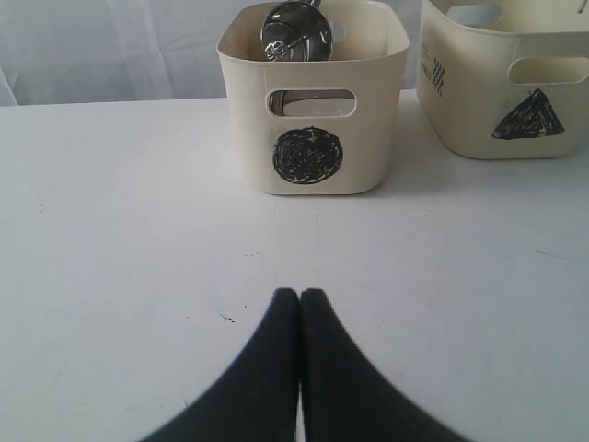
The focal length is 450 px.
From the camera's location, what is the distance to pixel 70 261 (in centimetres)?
40.2

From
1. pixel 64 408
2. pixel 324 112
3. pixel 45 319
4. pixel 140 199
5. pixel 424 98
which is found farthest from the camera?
pixel 424 98

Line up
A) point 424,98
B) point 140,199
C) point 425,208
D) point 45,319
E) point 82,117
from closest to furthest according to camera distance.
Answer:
point 45,319
point 425,208
point 140,199
point 424,98
point 82,117

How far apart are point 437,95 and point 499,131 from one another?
3.57 inches

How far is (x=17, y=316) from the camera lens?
0.352m

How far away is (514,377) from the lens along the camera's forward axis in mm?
291

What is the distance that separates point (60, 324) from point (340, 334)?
32.0 cm

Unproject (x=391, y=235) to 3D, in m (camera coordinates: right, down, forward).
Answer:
(0.090, 0.032, 0.413)

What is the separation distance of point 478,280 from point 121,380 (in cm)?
27.3

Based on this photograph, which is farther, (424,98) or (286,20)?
(424,98)

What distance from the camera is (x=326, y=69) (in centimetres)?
37.4

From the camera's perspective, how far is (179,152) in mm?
565

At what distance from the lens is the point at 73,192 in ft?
1.635

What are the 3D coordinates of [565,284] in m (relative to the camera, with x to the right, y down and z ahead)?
(0.211, 0.065, 0.355)

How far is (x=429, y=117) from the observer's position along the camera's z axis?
0.591m

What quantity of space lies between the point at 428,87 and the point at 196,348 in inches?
17.02

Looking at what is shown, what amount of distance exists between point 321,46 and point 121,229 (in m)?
0.280

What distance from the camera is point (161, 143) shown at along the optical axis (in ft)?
1.922

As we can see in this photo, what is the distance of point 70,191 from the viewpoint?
502 millimetres

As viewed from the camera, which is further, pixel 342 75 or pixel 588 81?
pixel 588 81

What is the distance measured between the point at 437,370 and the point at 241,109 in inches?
10.54

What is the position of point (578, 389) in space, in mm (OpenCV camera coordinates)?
(176, 117, 281)

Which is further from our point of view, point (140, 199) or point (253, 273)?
point (140, 199)
